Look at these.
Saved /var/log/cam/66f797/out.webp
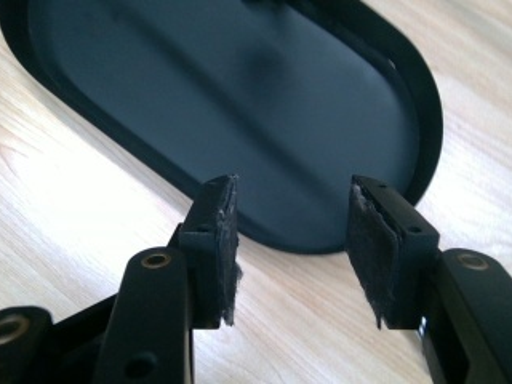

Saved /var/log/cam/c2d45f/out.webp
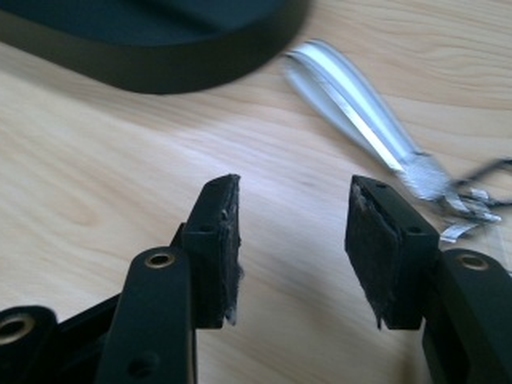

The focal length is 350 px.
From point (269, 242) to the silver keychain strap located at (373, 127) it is 0.064 m.
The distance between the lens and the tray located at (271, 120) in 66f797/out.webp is 0.231 m.
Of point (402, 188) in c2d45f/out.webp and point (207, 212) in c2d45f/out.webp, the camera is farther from point (402, 188) in c2d45f/out.webp.
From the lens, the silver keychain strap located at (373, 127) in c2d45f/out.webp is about 0.143 m away.
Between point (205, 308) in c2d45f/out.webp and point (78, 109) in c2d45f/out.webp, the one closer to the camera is point (205, 308) in c2d45f/out.webp.
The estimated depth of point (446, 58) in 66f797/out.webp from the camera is 0.234 m.
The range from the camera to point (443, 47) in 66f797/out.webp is 0.235 m.
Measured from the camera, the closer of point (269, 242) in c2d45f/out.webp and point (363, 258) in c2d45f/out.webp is point (363, 258) in c2d45f/out.webp.
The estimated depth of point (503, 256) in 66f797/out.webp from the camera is 0.222 m.
